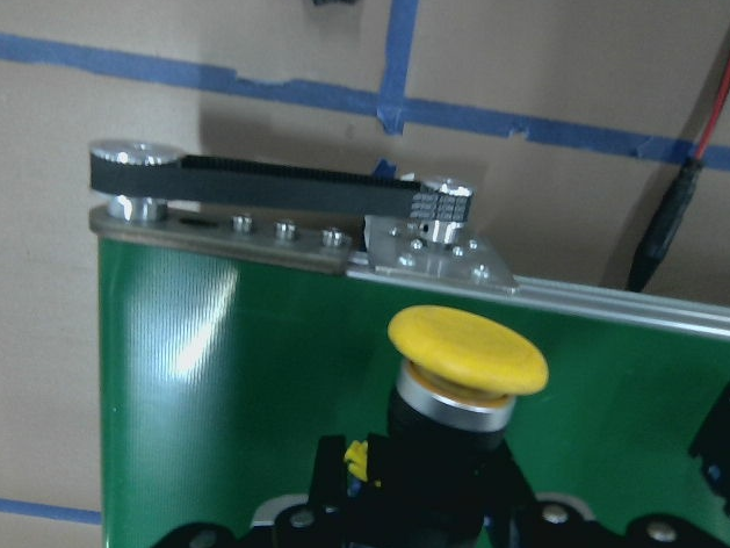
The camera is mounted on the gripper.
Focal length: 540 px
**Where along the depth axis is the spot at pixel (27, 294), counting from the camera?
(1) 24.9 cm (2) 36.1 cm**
1

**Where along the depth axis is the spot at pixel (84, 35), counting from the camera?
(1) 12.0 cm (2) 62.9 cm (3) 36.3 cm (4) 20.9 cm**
4

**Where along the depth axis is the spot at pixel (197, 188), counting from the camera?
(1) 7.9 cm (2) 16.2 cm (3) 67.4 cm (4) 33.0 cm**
2

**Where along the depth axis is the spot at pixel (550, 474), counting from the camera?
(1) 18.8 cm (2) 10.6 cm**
1

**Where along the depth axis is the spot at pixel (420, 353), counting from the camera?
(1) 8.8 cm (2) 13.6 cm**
2

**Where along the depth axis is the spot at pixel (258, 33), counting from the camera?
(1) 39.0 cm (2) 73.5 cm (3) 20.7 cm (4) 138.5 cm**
3

